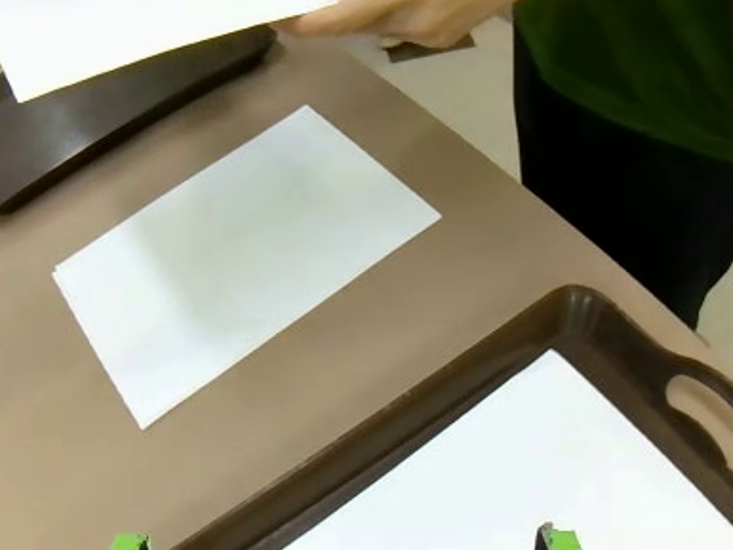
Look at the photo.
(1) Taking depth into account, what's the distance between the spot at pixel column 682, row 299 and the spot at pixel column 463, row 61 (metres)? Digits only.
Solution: 1.386
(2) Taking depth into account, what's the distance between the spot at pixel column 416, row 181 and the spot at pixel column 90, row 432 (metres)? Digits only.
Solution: 0.345
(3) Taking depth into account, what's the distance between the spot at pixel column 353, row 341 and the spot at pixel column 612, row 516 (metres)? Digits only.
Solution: 0.225
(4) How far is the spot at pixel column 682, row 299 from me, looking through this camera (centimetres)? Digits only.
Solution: 86.1
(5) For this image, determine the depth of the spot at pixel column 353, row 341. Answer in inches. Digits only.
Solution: 20.1
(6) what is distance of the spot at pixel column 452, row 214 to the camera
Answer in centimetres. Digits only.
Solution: 57.0
